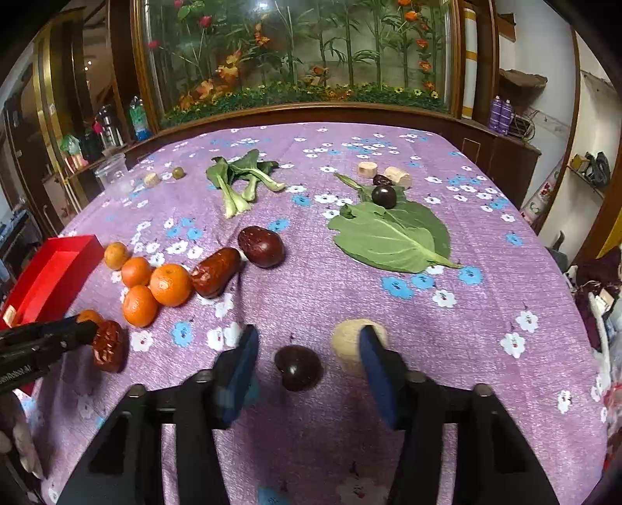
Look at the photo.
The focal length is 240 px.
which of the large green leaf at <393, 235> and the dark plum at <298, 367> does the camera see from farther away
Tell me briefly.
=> I'd go with the large green leaf.
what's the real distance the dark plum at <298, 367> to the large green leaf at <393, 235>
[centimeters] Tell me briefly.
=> About 14.5 centimeters apart.
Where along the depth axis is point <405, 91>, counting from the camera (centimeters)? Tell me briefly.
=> Maybe 94.9 centimeters.
